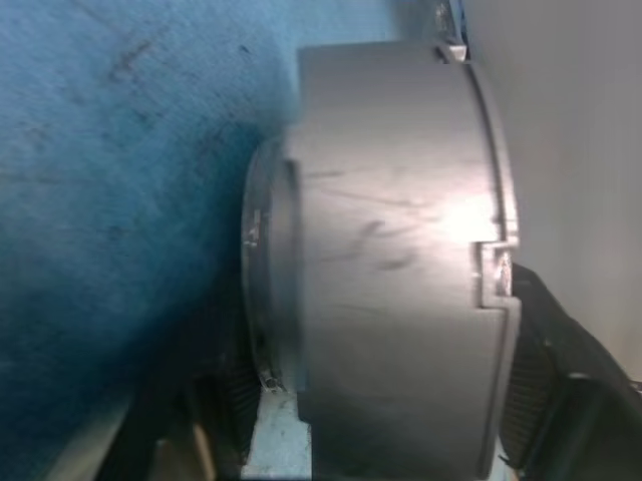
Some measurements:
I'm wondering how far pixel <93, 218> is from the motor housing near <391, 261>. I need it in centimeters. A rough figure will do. 5
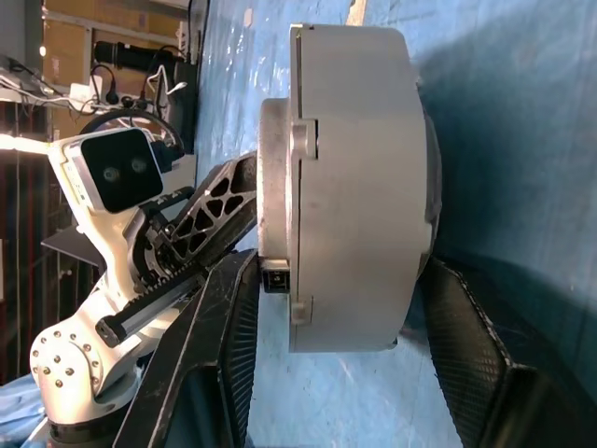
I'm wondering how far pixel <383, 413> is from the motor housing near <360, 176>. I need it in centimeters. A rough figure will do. 9
